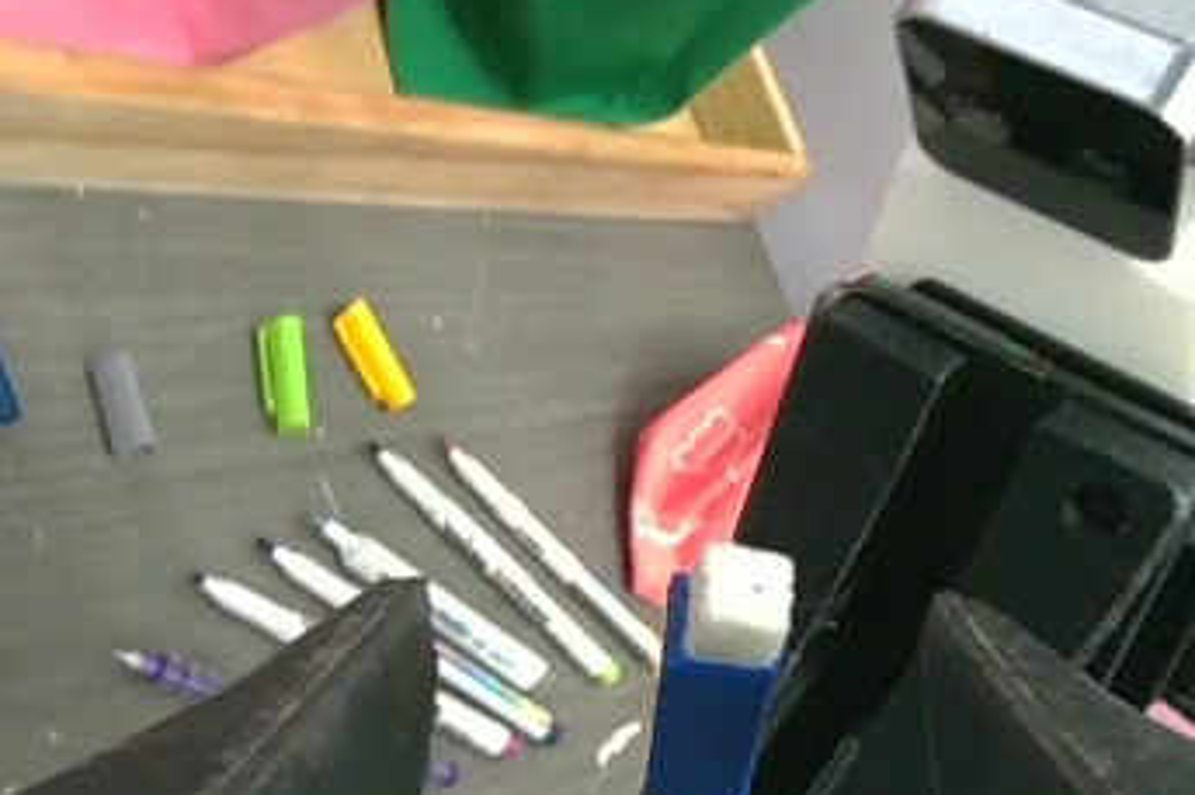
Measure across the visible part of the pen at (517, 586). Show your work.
Real span ~ 12.9 cm
Endpoints: (379, 448), (612, 681)
Apparent span = sqrt((612 - 379)**2 + (681 - 448)**2) = 330 px
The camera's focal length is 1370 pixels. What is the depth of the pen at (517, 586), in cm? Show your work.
Distance from the camera = focal length * real span / apparent span = 1370 * 12.9 / 330 = 53.6 cm
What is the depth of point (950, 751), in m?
0.133
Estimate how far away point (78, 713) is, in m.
0.363
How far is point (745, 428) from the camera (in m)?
0.595
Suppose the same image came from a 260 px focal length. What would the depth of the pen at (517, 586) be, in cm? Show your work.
Distance from the camera = focal length * real span / apparent span = 260 * 12.9 / 330 = 10.2 cm
